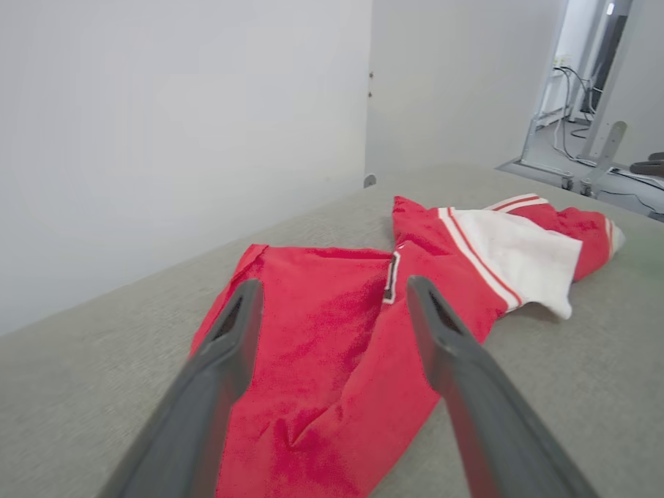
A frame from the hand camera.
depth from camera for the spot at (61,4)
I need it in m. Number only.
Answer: 0.293
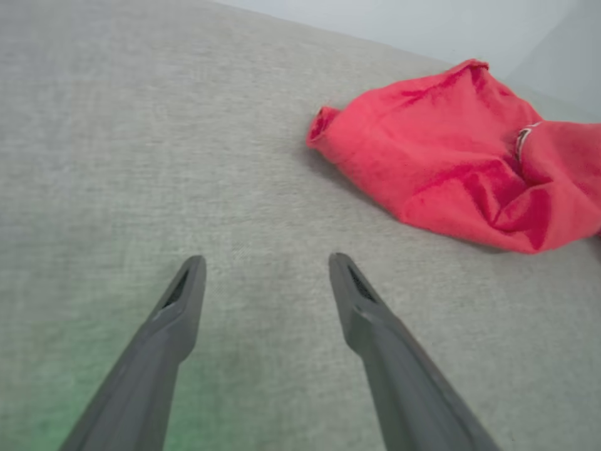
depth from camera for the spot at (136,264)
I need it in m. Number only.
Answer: 0.117
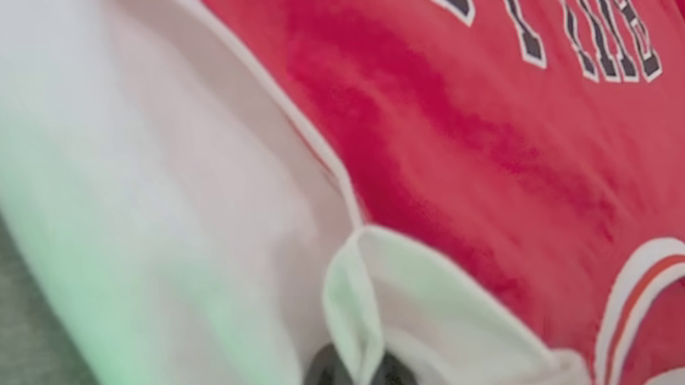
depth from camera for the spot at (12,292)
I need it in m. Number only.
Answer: 0.093
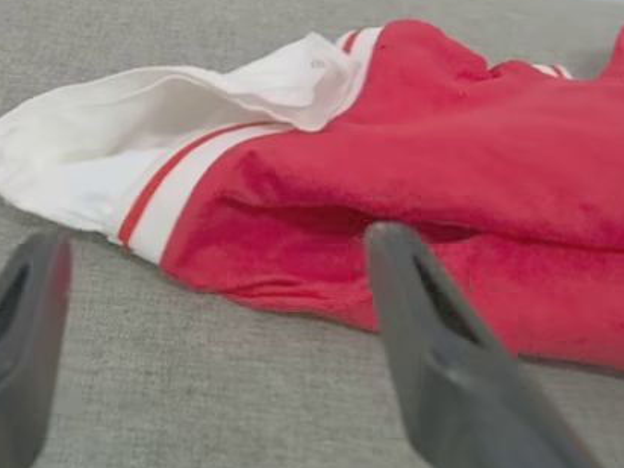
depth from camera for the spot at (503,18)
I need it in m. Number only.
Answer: 0.371
